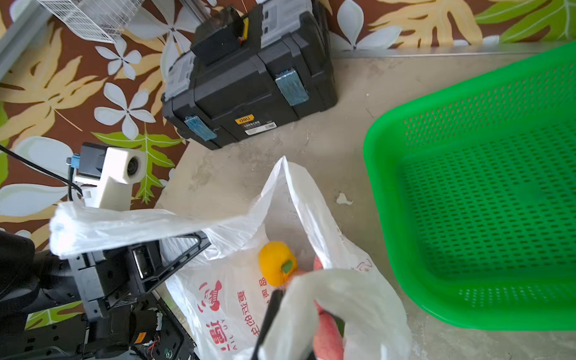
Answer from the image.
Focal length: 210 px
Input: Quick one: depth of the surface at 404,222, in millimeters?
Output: 332 mm
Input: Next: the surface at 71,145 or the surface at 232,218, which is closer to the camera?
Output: The surface at 232,218
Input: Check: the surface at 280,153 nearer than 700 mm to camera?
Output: Yes
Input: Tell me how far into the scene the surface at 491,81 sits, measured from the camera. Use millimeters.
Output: 288 mm
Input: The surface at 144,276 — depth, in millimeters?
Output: 203 mm
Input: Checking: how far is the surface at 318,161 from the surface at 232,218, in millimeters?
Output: 296 mm
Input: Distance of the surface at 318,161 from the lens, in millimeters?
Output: 471 mm
